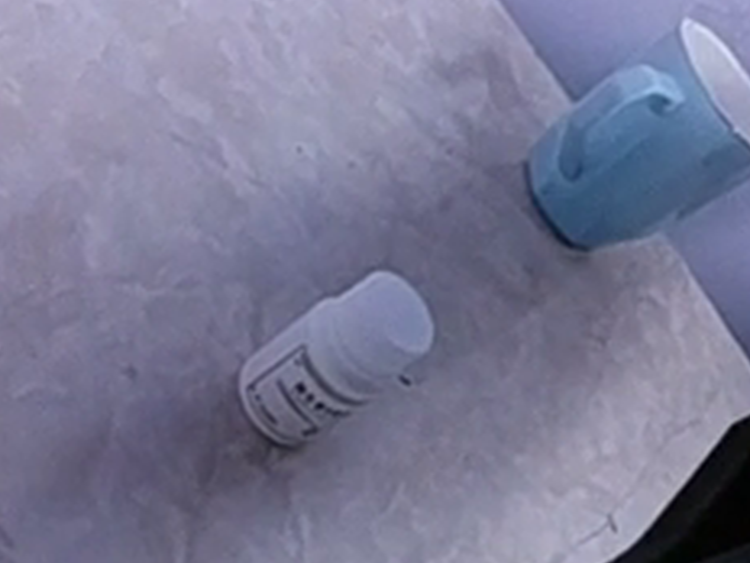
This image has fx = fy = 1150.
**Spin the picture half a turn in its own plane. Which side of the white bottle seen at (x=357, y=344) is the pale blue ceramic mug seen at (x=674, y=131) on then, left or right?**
left

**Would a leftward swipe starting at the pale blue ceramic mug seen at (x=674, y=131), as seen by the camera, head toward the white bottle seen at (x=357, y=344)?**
yes

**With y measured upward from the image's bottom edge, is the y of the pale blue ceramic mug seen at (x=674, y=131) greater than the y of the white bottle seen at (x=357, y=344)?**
yes

